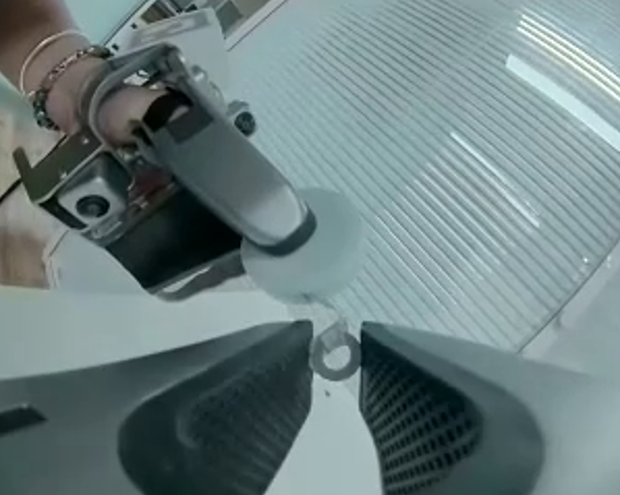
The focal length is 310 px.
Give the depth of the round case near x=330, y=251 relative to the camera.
121 mm.

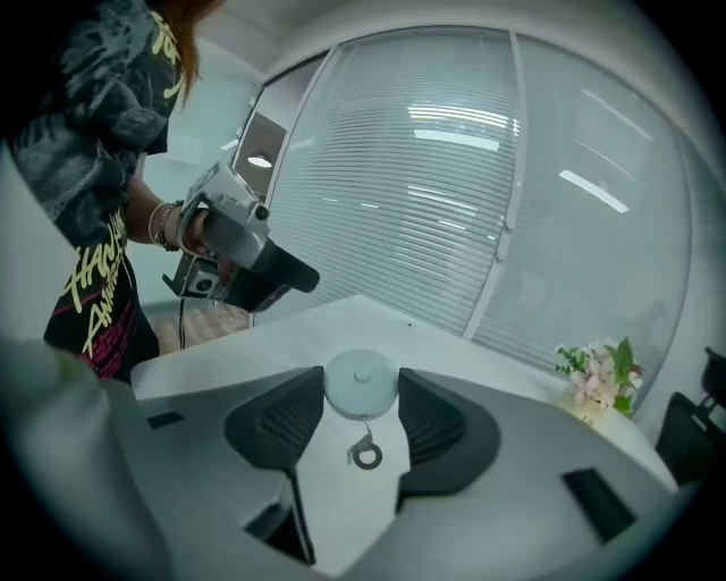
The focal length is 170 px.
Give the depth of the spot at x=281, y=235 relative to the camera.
802 mm.

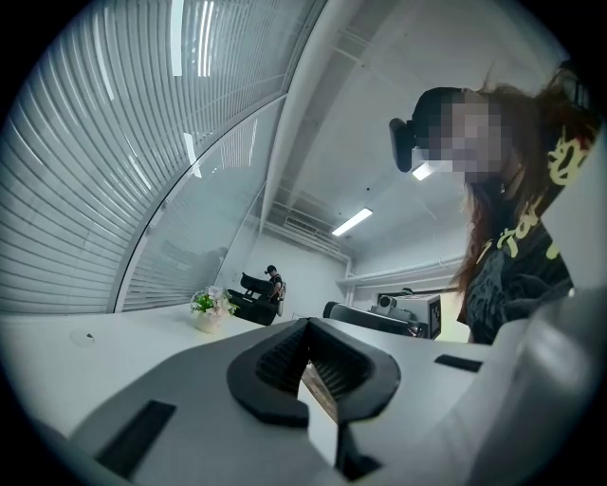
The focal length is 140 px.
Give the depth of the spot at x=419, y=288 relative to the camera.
2391 mm.

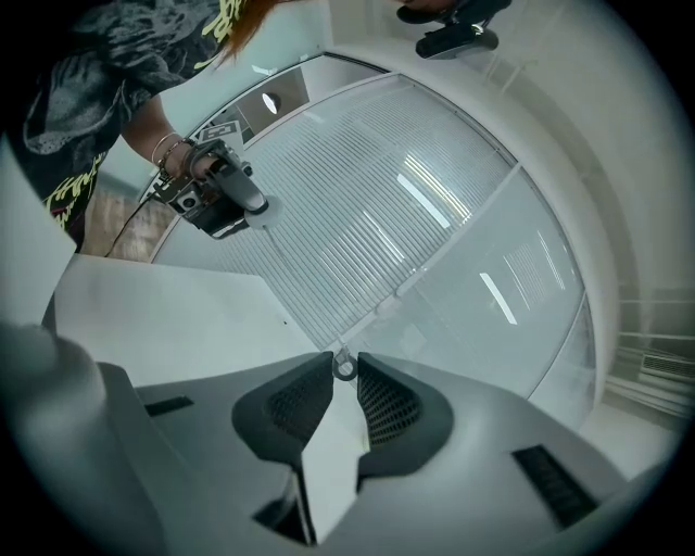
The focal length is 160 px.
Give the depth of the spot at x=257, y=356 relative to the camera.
310 mm.

